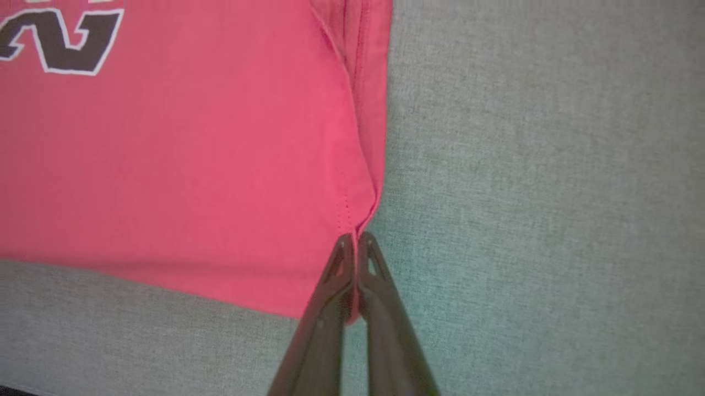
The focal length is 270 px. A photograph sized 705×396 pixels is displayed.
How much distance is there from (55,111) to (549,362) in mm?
300

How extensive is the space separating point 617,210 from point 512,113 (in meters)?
0.08

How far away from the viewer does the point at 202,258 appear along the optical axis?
5.50 inches

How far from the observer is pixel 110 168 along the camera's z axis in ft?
0.46

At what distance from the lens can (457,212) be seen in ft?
0.46

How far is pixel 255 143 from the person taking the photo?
5.37 inches

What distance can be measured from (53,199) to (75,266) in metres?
0.04

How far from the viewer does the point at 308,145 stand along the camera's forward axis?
13.4 cm

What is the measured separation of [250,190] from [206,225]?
0.03 m

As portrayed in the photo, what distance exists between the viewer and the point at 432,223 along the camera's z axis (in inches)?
5.51

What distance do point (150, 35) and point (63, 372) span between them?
204mm

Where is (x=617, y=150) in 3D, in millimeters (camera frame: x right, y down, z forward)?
(145, -38, 142)

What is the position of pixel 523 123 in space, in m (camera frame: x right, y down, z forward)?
(0.091, -0.051, 0.142)

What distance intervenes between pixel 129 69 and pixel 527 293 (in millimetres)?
239

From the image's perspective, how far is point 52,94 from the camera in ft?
0.46

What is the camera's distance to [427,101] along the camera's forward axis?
14.3 centimetres

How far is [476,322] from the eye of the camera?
0.14 metres

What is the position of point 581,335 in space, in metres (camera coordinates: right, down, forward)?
(0.122, 0.061, 0.139)
